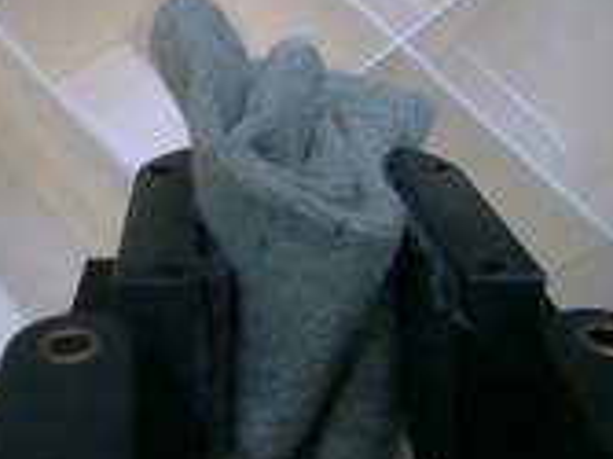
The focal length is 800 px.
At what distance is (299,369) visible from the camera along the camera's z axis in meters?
0.081

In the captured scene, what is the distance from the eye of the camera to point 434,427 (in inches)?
3.07

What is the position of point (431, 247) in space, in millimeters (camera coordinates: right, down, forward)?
(12, 2, 79)

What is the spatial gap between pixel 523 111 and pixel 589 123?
18 mm

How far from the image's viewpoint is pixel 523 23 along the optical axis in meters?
0.219

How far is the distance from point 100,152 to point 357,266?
0.251 ft

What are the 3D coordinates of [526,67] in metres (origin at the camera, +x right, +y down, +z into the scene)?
(0.060, -0.045, 0.225)

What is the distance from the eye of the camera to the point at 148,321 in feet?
0.233

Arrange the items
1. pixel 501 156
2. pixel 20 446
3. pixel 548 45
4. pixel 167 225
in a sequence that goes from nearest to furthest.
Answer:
pixel 20 446
pixel 167 225
pixel 501 156
pixel 548 45

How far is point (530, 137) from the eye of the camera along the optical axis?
22.6 cm

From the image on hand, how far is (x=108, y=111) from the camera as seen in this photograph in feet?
0.627

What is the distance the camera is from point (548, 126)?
0.228m

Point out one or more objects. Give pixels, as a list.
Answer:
- bunched grey cloth [284,200]

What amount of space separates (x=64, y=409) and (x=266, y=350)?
0.027m

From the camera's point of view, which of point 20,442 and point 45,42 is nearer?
point 20,442

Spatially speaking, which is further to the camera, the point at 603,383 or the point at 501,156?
the point at 501,156

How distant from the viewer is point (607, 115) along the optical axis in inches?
8.50
